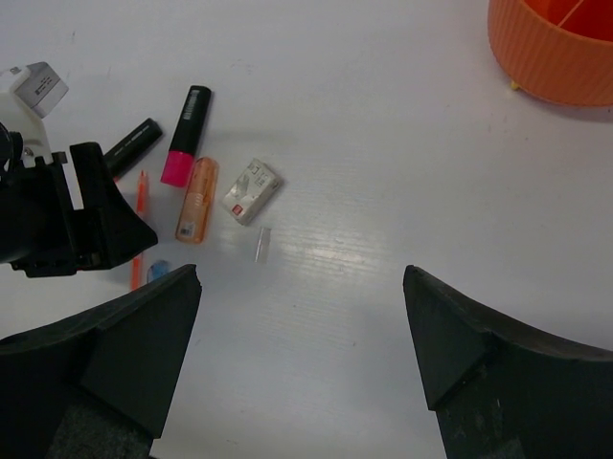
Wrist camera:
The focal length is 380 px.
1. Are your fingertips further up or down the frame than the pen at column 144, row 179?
In the frame, the fingertips appear further down.
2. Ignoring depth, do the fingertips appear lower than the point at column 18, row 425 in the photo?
Nope.
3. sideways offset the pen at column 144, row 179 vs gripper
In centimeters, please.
Looks like 17.4 centimeters to the left.
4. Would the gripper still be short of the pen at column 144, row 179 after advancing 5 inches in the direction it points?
Yep.
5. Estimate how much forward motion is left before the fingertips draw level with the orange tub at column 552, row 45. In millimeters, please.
Still 143 millimeters.
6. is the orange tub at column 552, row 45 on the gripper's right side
Yep.
